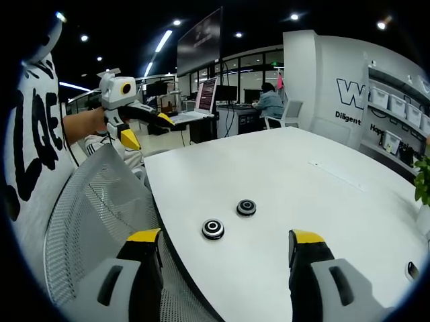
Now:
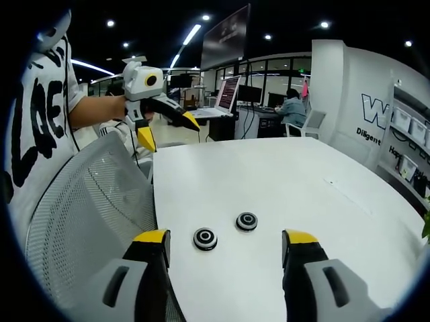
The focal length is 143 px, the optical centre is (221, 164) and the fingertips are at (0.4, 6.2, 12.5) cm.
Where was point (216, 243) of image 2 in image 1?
[223, 231]
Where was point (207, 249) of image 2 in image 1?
[216, 238]
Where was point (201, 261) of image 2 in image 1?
[212, 250]
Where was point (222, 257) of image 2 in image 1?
[230, 243]
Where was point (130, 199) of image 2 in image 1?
[134, 209]
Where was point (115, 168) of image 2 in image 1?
[115, 180]
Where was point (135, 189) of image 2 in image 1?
[137, 198]
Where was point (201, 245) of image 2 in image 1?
[210, 234]
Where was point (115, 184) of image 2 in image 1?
[119, 195]
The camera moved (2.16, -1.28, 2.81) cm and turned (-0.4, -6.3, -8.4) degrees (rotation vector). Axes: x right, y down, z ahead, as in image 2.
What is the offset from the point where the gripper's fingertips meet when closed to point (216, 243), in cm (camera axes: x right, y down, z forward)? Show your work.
Same point in image 1: (223, 231)
Lens distortion: noticeable, but triangulation still works here
Corrected for the turn = (223, 231) rotated by (0.4, 6.3, 8.4) degrees = (229, 231)
Shift in x = 229 - 216 = 13 px
Pixels from centre = 229 - 221 = 8 px
Depth = (focal length × move right - pixels from centre × move ahead) / shift = (143 × 2.16 - 8 × 2.81) / 13 = (308.88 - 22.48) / 13 = 286.4 / 13 = 22.0 cm
Right of the camera ≈ -1.0 cm
Down from the camera ≈ 13.7 cm
Offset = (right, down, depth) - fingertips = (-1.0, 13.7, 22.0) - (0.4, 6.2, 12.5) = (-1.4, 7.5, 9.5) cm
Between the fingers? no
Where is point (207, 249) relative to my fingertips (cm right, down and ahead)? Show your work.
Same point in image 1: (216, 238)
Lens distortion: noticeable, but triangulation still works here
Corrected for the turn = (216, 238) rotated by (0.4, 6.3, 8.4) degrees = (221, 236)
Shift in x = 221 - 207 = 14 px
Pixels from centre = 221 - 221 = 0 px
Depth = (focal length × move right - pixels from centre × move ahead) / shift = (143 × 2.16 - 0 × 2.81) / 14 = (308.88 - 0) / 14 = 308.88 / 14 = 22.1 cm
Right of the camera ≈ -2.6 cm
Down from the camera ≈ 15.0 cm
Offset = (right, down, depth) - fingertips = (-2.6, 15.0, 22.1) - (0.4, 6.2, 12.5) = (-3.0, 8.8, 9.6) cm
Between the fingers? no
